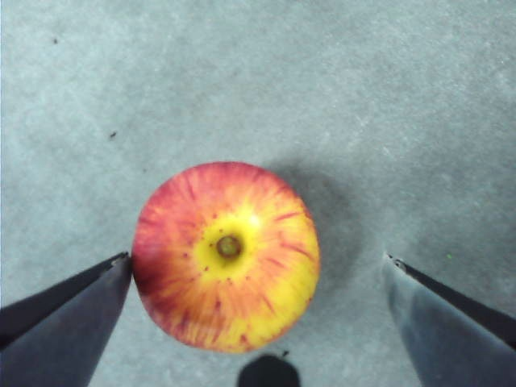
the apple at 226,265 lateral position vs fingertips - left 1.2 cm
